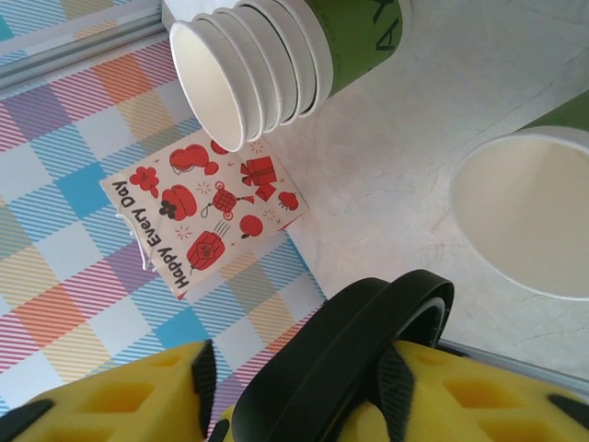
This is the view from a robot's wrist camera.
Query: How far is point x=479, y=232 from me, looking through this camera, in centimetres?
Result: 19.9 centimetres
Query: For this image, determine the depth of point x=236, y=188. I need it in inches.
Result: 23.3 inches
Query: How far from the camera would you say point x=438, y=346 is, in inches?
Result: 20.3 inches
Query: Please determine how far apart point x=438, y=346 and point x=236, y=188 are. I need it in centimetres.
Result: 38.7 centimetres
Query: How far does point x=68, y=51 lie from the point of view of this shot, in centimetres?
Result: 69.9 centimetres
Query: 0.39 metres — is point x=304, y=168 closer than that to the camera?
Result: no
